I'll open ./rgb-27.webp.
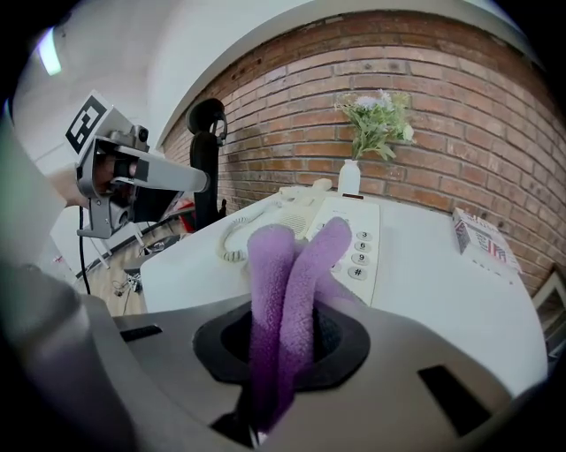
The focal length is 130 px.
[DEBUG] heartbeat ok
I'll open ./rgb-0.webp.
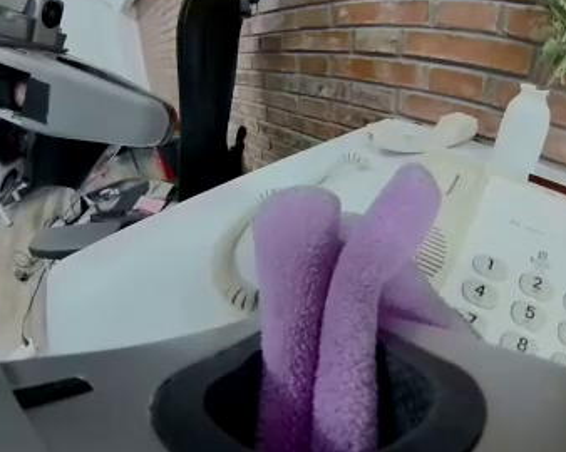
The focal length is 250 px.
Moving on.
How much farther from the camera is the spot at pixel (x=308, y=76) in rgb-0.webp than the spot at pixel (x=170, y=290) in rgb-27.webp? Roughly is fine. 44 cm
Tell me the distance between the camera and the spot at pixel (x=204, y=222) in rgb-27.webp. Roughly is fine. 48 cm
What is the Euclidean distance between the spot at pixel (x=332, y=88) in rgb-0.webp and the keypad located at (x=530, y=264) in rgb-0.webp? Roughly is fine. 58 cm
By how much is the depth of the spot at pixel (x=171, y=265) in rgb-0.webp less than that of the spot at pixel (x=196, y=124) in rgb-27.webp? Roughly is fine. 15 cm
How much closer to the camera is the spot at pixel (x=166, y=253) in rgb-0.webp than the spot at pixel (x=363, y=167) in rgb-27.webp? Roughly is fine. 17 cm
